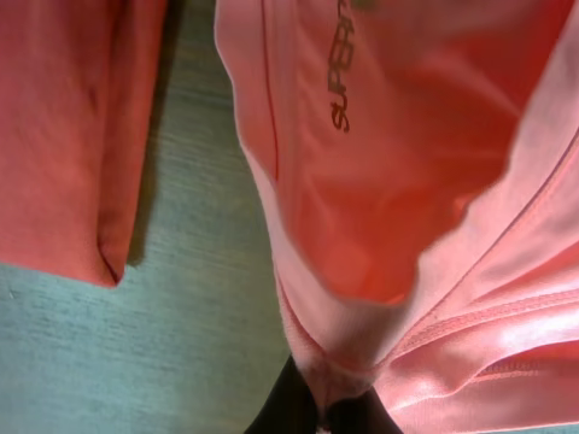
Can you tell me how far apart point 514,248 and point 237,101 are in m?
0.11

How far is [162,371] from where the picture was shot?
218 millimetres

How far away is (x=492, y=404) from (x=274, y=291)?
4.11 inches

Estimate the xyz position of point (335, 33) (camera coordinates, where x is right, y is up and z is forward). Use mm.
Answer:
(15, 60, 128)

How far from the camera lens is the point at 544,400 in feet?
0.49

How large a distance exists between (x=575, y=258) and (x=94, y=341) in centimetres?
22.8

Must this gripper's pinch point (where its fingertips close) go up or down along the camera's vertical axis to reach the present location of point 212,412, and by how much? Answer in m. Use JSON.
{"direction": "down", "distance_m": 0.077}

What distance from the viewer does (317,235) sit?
0.13 m

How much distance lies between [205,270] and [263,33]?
105mm

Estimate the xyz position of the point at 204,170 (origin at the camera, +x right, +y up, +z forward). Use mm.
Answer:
(-34, 19, 163)

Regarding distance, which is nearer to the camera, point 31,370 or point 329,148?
point 329,148

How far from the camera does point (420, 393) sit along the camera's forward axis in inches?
5.76

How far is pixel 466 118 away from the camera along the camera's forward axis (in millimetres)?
130

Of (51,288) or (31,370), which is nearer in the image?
(51,288)

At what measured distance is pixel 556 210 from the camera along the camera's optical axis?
0.402 ft

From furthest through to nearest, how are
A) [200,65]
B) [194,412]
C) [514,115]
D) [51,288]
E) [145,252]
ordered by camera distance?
1. [194,412]
2. [51,288]
3. [145,252]
4. [200,65]
5. [514,115]

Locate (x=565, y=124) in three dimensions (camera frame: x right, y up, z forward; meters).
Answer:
(0.090, 0.030, 0.119)

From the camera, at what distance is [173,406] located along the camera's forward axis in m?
0.23

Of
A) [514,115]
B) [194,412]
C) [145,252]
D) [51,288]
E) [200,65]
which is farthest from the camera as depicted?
[194,412]

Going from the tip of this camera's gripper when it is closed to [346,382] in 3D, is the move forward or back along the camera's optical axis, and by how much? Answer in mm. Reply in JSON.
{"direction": "back", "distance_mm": 27}

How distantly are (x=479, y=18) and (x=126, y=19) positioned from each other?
0.12m

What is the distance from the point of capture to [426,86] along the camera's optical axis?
129 mm

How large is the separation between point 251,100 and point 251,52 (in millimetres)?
15

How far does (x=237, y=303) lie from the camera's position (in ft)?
0.62

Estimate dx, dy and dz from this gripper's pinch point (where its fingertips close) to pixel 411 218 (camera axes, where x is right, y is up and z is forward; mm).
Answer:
(33, 33, 36)

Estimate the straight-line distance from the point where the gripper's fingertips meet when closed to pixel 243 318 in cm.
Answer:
10.3

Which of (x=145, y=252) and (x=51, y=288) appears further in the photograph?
(x=51, y=288)
